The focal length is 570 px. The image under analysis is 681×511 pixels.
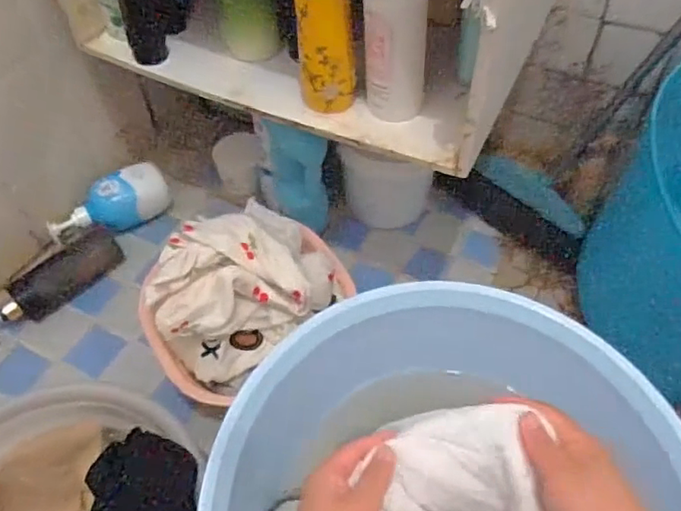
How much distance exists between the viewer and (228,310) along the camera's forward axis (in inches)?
27.78

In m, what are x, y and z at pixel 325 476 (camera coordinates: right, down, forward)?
(-0.010, 0.146, 0.391)

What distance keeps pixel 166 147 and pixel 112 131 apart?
0.112 metres

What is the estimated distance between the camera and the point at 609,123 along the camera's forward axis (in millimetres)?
873

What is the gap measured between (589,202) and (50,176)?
0.921 metres

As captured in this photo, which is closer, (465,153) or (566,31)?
(465,153)

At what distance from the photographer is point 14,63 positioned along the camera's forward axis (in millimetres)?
884

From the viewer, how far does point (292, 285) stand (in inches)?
27.68

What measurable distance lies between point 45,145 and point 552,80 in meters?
0.883

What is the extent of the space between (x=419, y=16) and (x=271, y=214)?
0.396 meters

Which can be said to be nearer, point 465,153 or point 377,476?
point 377,476

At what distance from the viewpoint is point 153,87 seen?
42.64 inches

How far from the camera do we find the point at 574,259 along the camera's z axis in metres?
0.947

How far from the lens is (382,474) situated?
15.65 inches

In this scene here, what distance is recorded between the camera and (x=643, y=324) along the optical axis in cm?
83.9

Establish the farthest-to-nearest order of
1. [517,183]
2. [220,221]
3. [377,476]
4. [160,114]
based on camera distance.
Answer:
[160,114] > [517,183] > [220,221] > [377,476]

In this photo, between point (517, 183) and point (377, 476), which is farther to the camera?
point (517, 183)

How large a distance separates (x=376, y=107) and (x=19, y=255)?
69.5 cm

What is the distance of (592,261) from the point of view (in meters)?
0.890

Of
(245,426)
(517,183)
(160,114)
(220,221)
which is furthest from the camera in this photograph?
(160,114)

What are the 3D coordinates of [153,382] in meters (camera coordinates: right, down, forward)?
(-0.277, 0.185, 0.865)

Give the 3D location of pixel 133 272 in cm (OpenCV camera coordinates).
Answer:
(-34.7, 2.6, 96.1)

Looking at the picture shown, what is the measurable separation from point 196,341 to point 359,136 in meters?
0.345
